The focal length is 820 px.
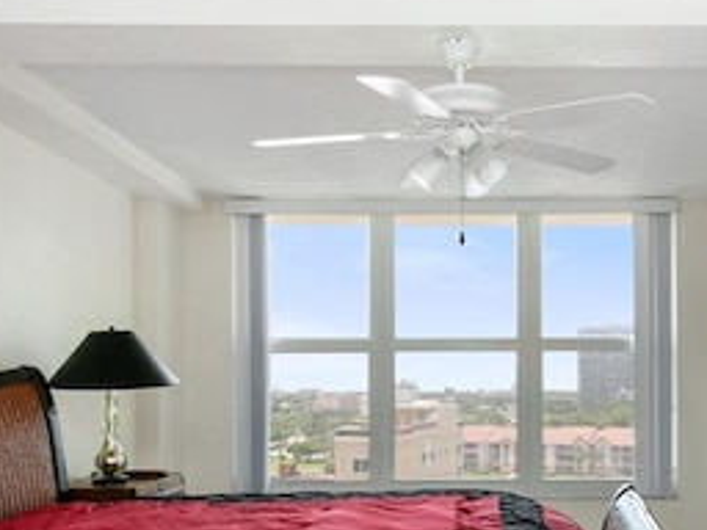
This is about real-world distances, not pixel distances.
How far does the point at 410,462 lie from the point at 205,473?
4.17ft

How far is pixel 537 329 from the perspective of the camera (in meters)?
5.10

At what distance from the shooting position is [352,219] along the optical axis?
5.45 meters

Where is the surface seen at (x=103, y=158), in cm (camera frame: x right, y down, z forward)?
(-116, -47, 440)

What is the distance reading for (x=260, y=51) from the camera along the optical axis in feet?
9.49

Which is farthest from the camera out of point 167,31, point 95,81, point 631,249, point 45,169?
point 631,249

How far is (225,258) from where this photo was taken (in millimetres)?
5420

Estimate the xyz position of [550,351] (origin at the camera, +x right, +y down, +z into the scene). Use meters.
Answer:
(1.26, 0.55, 5.07)

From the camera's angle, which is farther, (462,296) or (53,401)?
(462,296)

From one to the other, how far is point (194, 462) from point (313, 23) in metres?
3.35

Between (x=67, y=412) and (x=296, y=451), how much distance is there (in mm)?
1455

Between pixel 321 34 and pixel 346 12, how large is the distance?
0.36 ft

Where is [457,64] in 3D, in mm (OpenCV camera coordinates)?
(349, -625, 2723)

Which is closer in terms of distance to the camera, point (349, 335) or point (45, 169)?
point (45, 169)

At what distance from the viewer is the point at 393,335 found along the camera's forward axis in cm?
528

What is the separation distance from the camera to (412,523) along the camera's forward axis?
254cm

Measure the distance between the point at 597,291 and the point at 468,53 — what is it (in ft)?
9.12

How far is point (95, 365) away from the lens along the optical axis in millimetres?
3939

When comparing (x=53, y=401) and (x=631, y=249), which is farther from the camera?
(x=631, y=249)

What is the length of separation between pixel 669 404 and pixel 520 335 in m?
1.04

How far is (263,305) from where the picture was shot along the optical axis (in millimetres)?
5389

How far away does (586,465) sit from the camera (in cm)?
491

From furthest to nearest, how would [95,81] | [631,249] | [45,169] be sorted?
1. [631,249]
2. [45,169]
3. [95,81]
